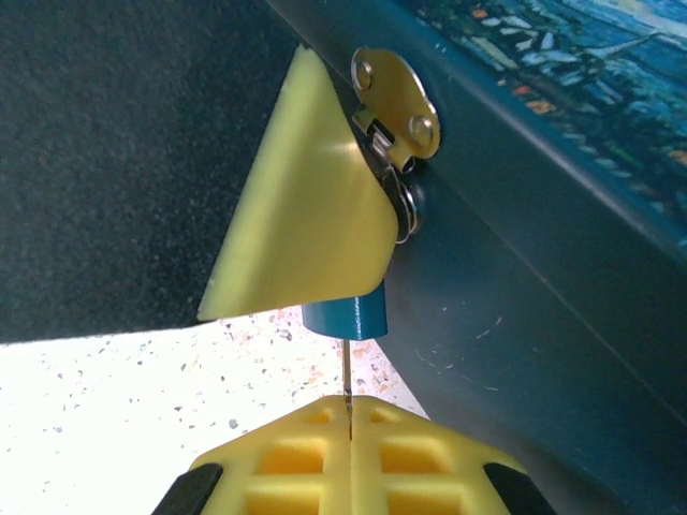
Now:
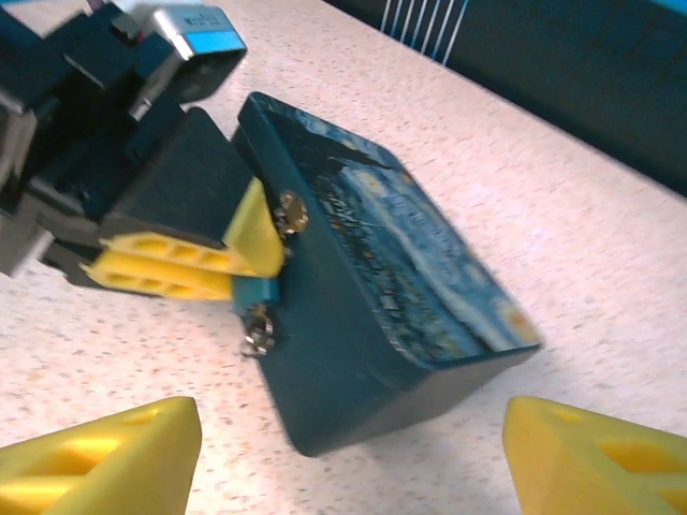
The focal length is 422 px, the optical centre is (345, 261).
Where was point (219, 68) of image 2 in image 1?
moved
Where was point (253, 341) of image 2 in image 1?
moved
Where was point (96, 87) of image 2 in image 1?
moved
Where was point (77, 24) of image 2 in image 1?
moved
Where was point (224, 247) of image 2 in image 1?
moved
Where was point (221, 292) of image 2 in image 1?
moved
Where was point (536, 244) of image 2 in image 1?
out of view
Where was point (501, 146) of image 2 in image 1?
out of view
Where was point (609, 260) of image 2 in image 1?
out of view
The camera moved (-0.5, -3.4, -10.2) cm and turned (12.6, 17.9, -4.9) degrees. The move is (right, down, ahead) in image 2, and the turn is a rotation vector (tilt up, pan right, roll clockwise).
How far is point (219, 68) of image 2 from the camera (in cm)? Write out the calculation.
Match in image 1: it moved, so can't triangulate
Depth by eye ≈ 20.3 cm
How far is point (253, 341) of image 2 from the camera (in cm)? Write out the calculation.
Match in image 1: it moved, so can't triangulate
Depth by eye ≈ 18.5 cm
